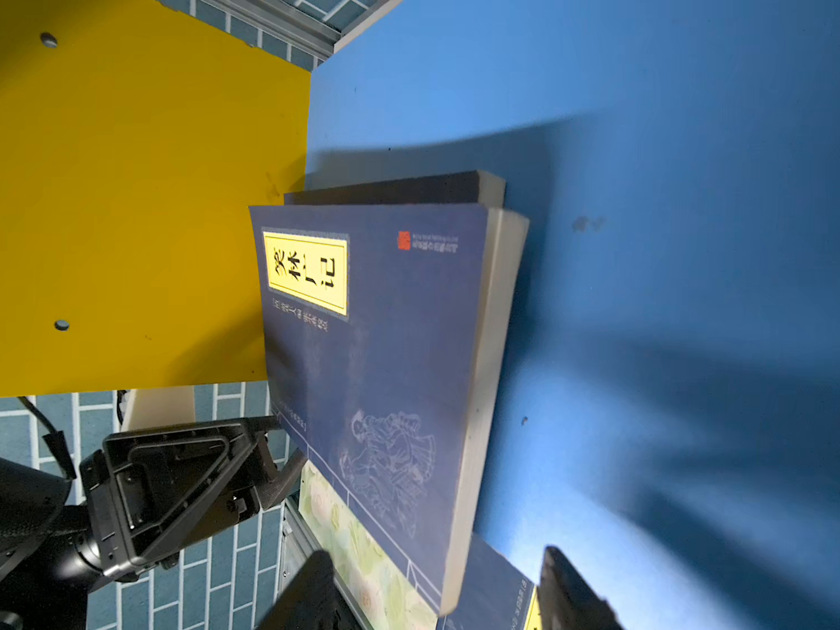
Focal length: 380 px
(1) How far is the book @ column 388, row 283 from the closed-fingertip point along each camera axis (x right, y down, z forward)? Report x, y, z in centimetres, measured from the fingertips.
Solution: (-1.3, -7.2, 3.7)
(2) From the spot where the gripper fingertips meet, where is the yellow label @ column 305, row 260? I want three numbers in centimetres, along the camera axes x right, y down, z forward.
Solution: (-5.8, -9.2, 8.9)
